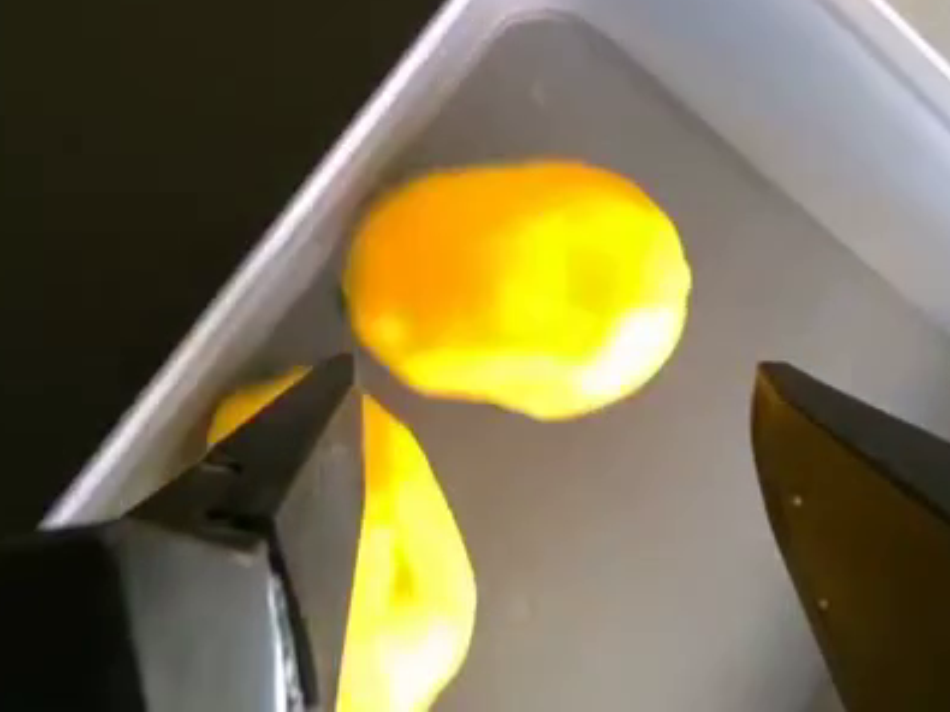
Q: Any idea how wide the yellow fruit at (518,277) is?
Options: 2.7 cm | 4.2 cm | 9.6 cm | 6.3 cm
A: 6.3 cm
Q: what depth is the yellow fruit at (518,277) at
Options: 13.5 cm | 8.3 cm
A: 13.5 cm
